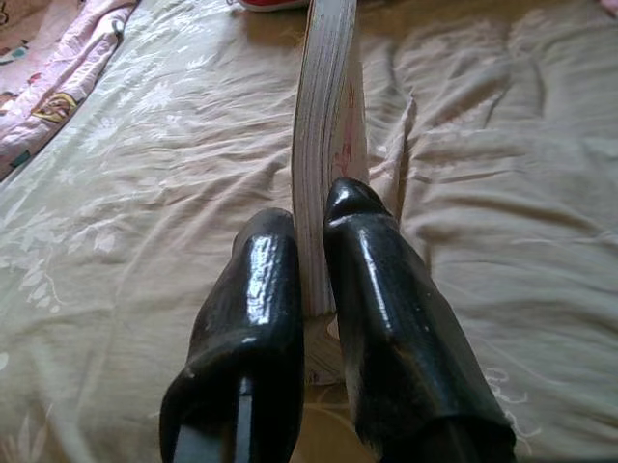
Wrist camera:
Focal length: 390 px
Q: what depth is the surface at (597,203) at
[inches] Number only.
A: 11.5
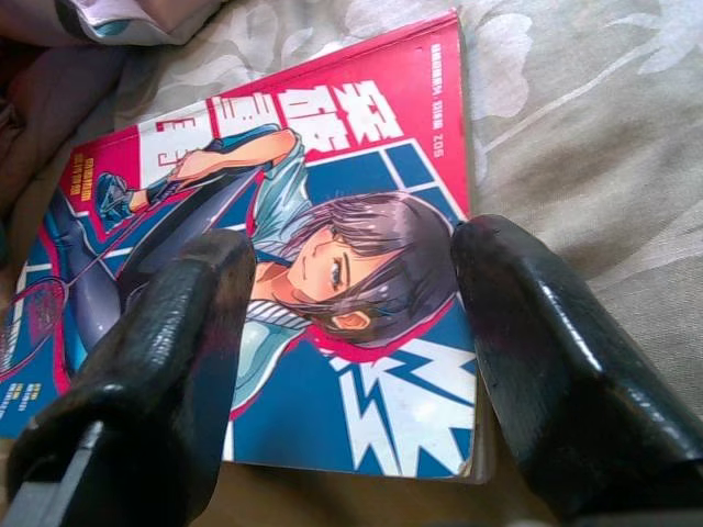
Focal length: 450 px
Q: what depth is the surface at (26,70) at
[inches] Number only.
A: 10.1
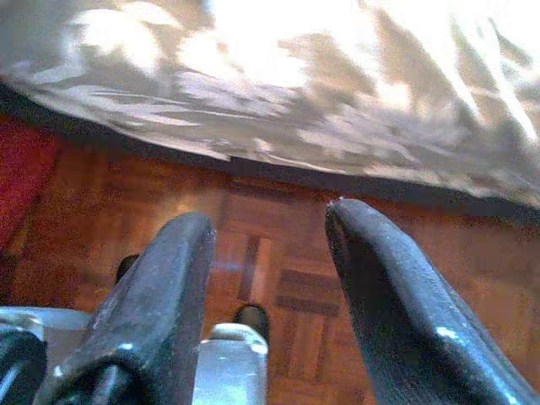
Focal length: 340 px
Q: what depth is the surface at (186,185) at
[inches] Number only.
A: 26.9
